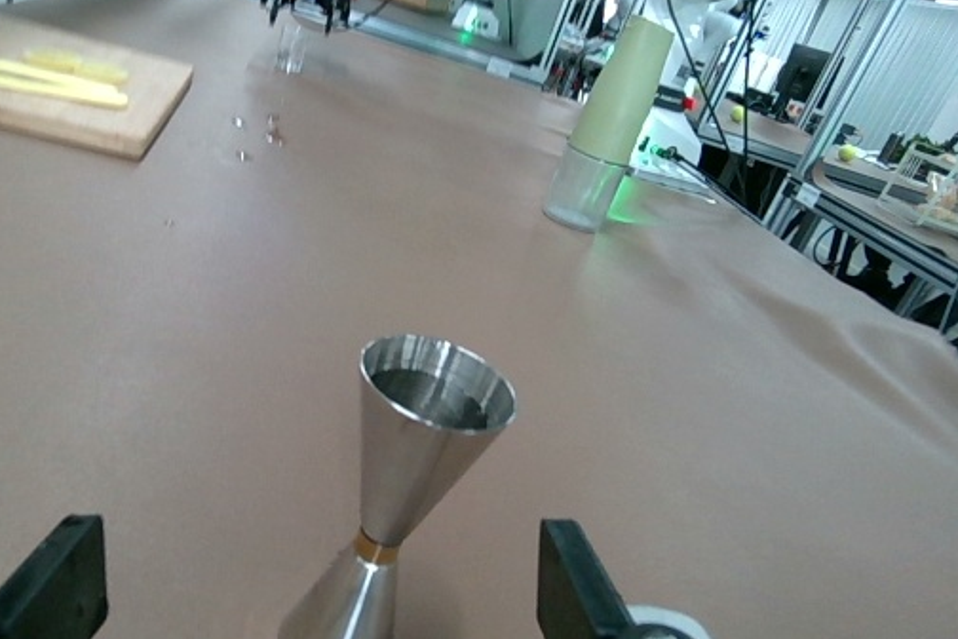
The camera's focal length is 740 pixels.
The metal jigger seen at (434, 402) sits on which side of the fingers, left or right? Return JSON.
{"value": "right"}
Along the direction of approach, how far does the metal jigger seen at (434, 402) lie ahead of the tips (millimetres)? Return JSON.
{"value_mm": 60}
